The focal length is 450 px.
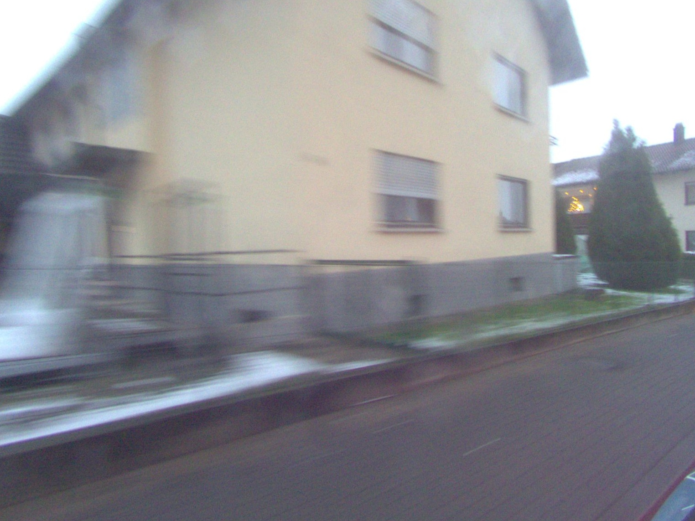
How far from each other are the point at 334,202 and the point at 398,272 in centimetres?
186

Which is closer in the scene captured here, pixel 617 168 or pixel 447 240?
pixel 447 240

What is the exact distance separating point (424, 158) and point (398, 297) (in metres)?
2.62

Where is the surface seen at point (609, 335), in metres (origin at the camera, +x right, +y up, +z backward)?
(4.43, -1.21, -7.76)

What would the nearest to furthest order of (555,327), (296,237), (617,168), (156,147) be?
(296,237), (555,327), (156,147), (617,168)

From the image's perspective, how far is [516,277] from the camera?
1194 centimetres

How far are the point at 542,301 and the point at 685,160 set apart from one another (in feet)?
76.3

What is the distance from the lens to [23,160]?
50.0 ft

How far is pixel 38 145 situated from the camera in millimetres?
15947

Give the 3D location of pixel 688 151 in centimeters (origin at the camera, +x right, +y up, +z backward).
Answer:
(2125, 658, -2860)

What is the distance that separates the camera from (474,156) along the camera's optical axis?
9939mm

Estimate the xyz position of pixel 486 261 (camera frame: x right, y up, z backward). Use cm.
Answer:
(314, -2, -1032)

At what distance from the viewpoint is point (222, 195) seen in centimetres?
765

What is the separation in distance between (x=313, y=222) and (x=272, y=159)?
3.72 ft

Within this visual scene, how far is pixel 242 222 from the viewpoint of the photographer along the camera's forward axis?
728 cm

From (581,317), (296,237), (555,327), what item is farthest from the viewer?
(581,317)

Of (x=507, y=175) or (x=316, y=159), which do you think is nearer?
(x=316, y=159)

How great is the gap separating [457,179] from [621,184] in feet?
31.5

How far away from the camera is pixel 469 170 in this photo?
32.0 ft

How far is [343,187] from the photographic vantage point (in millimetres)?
6912

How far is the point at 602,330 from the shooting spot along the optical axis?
7835mm

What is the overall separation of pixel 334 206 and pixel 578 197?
3094 centimetres

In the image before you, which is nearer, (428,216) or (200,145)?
(200,145)
